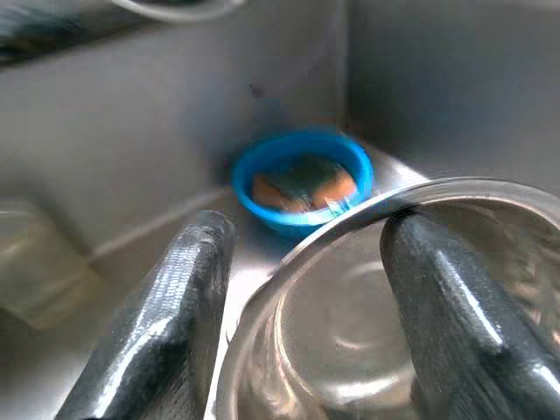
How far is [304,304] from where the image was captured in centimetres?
13.3

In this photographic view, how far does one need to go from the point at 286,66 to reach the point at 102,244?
1.015 ft

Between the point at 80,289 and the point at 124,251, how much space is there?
66 millimetres

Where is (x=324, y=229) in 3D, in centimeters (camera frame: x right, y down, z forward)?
(1.1, 0.6, 9.4)

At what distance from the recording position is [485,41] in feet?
0.997

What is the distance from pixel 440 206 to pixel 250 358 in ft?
0.242

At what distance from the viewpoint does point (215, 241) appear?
0.262 feet

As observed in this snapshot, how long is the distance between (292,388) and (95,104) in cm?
31.7

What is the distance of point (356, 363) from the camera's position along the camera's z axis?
138 mm

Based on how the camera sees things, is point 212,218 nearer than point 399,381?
Yes

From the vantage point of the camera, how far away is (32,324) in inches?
13.76

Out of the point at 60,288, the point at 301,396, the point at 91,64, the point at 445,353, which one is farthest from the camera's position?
the point at 60,288

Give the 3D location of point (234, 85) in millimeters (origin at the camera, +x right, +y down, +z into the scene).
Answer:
(-57, -142, 397)

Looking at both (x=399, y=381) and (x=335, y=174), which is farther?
(x=335, y=174)

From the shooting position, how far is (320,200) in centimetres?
40.8

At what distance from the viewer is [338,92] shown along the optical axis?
0.487m

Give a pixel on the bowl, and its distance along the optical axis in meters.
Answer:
(350, 332), 0.137 meters

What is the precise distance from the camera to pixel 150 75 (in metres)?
0.341
